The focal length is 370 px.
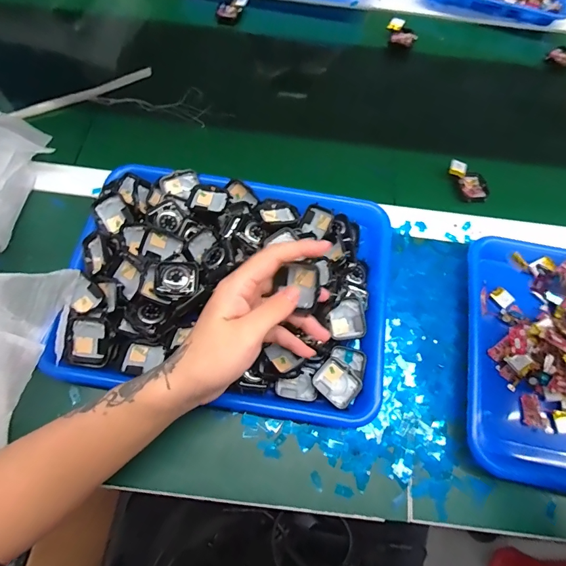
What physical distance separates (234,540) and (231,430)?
176mm

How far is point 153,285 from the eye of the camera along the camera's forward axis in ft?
1.184

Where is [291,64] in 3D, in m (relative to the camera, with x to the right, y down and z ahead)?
(0.019, -0.502, 0.844)

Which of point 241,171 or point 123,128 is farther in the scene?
point 241,171

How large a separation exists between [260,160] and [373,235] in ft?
0.910

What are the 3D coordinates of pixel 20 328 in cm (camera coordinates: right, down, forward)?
(-25.1, 4.4, 35.1)

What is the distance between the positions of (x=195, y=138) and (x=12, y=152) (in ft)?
0.816

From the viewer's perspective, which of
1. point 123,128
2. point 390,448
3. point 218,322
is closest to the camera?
point 218,322

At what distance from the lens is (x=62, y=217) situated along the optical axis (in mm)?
439

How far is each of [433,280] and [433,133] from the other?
18.46 inches

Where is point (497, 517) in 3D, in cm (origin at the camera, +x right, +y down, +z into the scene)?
(19.9, 21.7, 34.0)

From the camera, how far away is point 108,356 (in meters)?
0.353

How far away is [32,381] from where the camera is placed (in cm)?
32.5

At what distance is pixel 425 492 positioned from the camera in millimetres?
343

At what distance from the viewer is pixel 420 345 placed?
393 mm

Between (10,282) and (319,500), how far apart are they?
342 millimetres

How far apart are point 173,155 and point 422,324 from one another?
17.70 inches

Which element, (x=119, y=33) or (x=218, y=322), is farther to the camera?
(x=119, y=33)

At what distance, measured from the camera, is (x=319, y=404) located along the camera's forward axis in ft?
1.174

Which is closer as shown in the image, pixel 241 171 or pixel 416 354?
pixel 416 354

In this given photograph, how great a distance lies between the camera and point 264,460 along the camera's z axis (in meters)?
0.351

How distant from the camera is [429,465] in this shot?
35.2 centimetres

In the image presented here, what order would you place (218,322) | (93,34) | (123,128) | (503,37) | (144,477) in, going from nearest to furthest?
(218,322)
(144,477)
(123,128)
(503,37)
(93,34)
